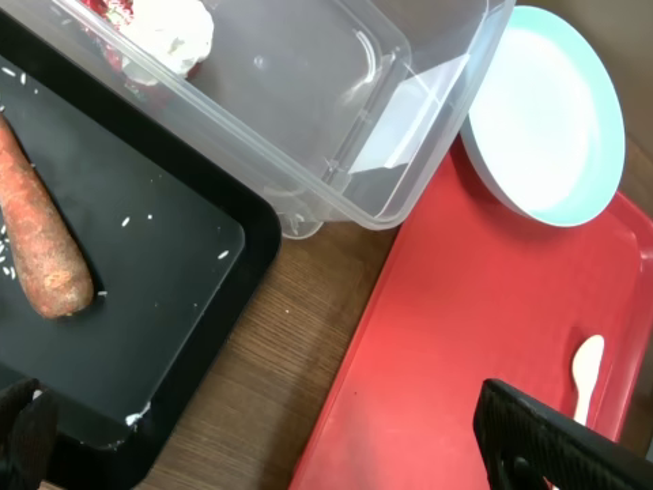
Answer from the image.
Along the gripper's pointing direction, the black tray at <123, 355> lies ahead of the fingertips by 14.3 centimeters.
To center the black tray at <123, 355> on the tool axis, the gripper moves 8.6 centimeters left and 10.8 centimeters down.
